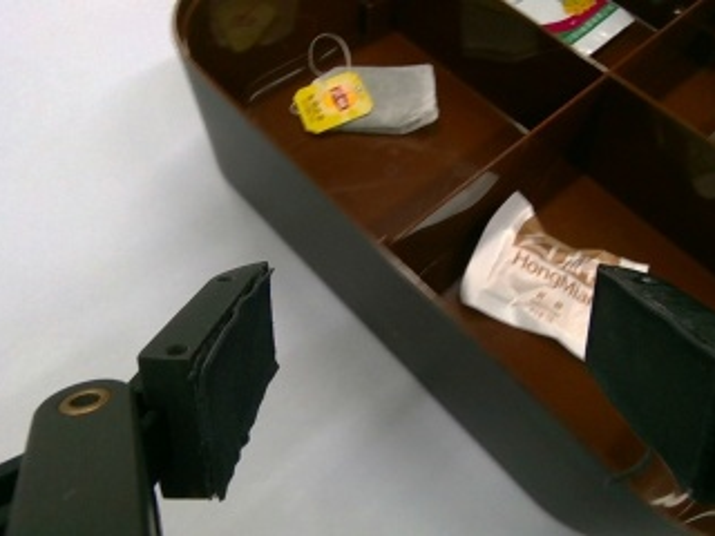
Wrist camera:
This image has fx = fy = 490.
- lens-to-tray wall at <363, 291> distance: 160 millimeters
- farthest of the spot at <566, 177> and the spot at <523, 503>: The spot at <566, 177>
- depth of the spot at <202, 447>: 69 millimeters
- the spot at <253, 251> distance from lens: 198 millimeters
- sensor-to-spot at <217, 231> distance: 202 millimeters
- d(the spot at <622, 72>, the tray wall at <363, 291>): 142 millimeters
